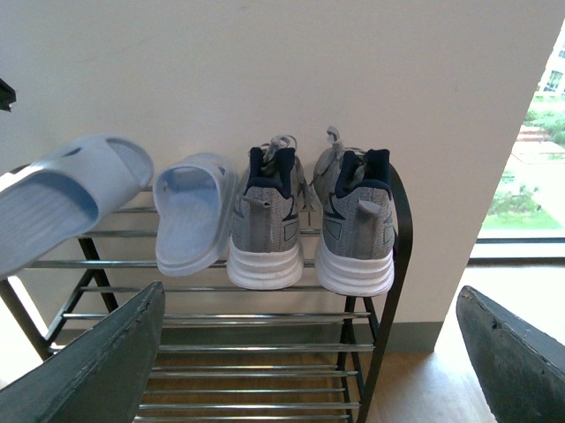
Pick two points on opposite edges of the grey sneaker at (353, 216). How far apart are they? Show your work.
True span ≈ 14.4 cm
Endpoints: (351, 149), (356, 295)
Span in pixels = √((356 − 351)² + (295 − 149)²) = 146 px
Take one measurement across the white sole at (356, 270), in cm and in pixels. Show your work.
True span ≈ 7.9 cm
Endpoints: (315, 261), (393, 278)
Span in pixels = √((393 − 315)² + (278 − 261)²) = 80 px
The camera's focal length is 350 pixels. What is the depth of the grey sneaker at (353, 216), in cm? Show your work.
Distance = focal length × true span / span in pixels = 350 × 14.4 / 146 = 34.5 cm
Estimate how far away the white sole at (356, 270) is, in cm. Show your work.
Distance = focal length × true span / span in pixels = 350 × 7.9 / 80 = 34.6 cm
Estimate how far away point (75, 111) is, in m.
0.51
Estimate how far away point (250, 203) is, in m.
0.33
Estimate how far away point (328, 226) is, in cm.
32.8
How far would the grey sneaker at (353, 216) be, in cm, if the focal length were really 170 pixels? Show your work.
Distance = focal length × true span / span in pixels = 170 × 14.4 / 146 = 16.8 cm
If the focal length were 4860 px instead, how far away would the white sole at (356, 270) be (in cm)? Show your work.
Distance = focal length × true span / span in pixels = 4860 × 7.9 / 80 = 479.9 cm
